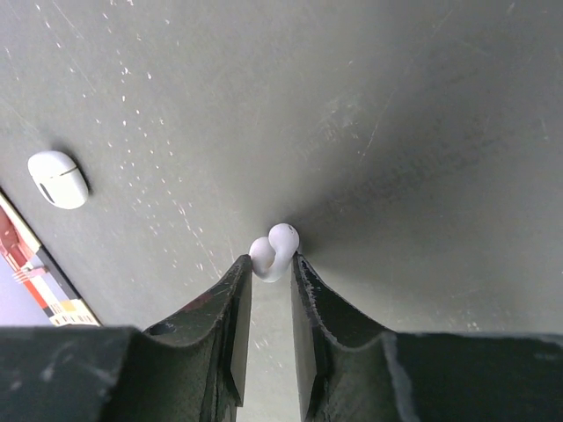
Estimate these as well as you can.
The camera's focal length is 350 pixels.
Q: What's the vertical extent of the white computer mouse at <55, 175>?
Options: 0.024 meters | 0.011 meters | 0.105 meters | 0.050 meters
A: 0.024 meters
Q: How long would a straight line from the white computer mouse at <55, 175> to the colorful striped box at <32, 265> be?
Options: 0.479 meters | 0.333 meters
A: 0.479 meters
